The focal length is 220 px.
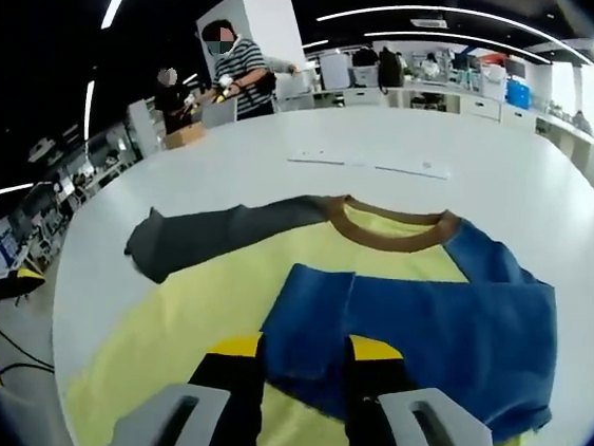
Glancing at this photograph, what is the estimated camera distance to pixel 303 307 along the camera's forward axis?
0.155 meters

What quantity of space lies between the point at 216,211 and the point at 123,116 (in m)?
6.300

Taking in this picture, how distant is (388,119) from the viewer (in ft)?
1.868

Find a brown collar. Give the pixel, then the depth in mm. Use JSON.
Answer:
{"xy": [386, 227], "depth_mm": 205}

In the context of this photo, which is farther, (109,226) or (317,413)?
(109,226)

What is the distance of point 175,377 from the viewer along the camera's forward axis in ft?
0.397

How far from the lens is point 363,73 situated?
174.6 centimetres

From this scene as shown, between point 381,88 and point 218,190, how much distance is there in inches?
78.98

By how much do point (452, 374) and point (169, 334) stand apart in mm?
217

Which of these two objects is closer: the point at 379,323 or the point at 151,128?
the point at 379,323

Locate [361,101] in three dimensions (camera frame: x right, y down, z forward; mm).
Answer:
(610, -1166, 1860)

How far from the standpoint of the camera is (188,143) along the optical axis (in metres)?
1.062

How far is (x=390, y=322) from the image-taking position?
0.128 meters

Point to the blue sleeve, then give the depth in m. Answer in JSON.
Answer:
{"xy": [418, 322], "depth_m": 0.122}

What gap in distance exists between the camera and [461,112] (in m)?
1.378

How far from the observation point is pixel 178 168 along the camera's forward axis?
2.095 feet

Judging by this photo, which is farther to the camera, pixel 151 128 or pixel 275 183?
pixel 151 128

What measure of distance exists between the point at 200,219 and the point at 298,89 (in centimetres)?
241.2

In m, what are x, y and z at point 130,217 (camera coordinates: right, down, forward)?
(-0.389, -0.018, 0.416)
